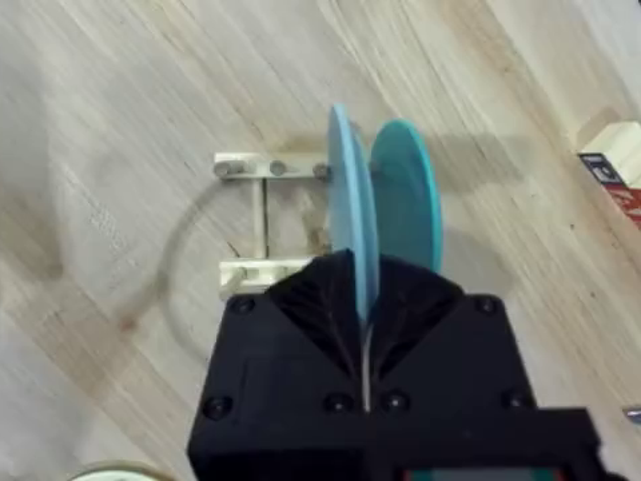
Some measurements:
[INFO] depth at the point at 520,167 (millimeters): 323
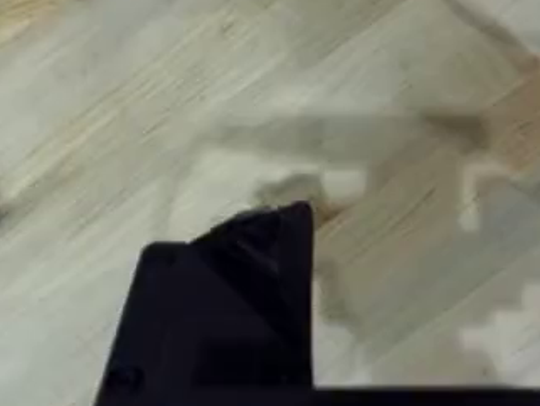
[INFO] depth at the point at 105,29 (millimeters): 422
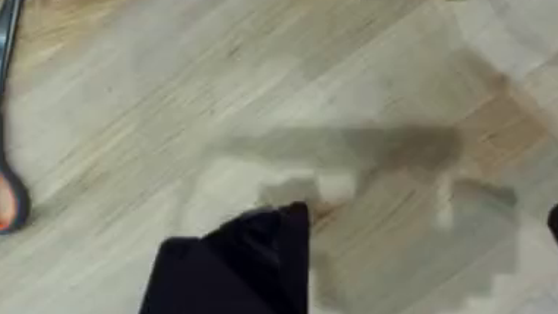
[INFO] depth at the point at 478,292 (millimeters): 389
